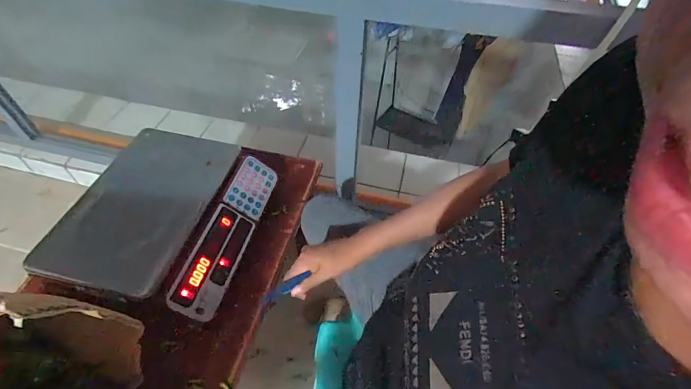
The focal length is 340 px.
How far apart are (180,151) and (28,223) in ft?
3.114

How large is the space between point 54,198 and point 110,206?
100.7 centimetres

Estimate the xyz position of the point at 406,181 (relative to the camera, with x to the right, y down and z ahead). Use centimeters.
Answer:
(23.6, -5.0, 132.5)

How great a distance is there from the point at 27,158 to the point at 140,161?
3.333ft

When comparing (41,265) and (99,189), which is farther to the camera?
(99,189)

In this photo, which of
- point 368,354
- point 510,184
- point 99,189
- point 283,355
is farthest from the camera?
point 283,355

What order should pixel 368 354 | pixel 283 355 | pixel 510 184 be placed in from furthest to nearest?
pixel 283 355 → pixel 368 354 → pixel 510 184

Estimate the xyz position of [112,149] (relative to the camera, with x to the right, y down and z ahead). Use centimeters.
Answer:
(-85.9, -16.6, 124.5)

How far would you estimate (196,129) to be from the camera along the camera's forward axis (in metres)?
1.420

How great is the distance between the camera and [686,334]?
15.6 centimetres

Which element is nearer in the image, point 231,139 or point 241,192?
point 241,192

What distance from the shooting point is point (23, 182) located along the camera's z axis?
1363 millimetres

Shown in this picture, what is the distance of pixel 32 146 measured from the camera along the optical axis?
48.00 inches

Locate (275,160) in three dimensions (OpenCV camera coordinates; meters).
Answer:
(-0.170, -0.083, 0.822)

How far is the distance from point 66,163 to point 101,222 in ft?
2.936

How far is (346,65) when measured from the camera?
1178mm

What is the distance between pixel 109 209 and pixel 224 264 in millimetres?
234

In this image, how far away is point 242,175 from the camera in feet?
2.310

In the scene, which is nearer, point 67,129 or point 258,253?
point 258,253

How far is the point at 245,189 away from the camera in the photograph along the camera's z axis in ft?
2.285

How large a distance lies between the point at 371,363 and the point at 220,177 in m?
0.469

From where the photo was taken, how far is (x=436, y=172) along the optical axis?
1.338 meters

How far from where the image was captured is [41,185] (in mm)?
1346
